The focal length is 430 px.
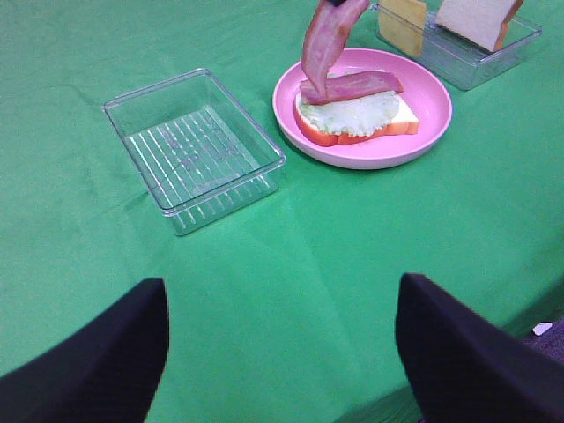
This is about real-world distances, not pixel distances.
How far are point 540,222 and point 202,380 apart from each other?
357 millimetres

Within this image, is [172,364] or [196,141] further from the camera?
[196,141]

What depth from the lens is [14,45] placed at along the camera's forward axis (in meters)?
0.675

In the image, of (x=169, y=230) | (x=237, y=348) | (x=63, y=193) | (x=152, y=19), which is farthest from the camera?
(x=152, y=19)

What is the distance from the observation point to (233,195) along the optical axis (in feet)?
1.429

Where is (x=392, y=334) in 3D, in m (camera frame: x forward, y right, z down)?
(0.368, 0.094, 0.119)

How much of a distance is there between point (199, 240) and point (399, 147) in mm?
251

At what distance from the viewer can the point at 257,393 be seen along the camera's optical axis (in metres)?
0.339

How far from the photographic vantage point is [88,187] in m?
0.482

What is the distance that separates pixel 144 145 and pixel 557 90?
0.536 metres

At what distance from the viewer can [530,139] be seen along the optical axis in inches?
20.38

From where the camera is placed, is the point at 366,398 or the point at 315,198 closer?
the point at 366,398

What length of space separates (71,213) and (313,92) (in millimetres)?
303

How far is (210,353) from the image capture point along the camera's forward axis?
14.16 inches

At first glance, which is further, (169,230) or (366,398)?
(169,230)

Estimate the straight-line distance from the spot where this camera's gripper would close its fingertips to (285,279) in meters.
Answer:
0.286

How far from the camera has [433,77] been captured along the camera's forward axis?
0.545 m

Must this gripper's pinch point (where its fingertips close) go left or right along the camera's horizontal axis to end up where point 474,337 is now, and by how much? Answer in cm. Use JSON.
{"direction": "right", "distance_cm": 3.7}

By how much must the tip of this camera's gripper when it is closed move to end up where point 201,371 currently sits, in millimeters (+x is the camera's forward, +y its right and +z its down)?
(230, -63, 112)

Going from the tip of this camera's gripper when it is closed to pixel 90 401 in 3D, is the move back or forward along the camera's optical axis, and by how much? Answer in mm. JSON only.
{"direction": "back", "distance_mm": 47}

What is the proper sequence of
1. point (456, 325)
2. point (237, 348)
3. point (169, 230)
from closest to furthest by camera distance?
1. point (456, 325)
2. point (237, 348)
3. point (169, 230)

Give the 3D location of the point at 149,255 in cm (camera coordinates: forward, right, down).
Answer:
(42.3, -12.7, 6.1)

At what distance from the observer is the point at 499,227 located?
43.6 cm

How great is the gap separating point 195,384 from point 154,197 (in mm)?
165

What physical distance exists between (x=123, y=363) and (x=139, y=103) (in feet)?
1.542

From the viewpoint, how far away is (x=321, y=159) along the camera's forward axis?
48.5cm

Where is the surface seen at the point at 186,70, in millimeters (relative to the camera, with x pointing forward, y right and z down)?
(622, -134, -173)
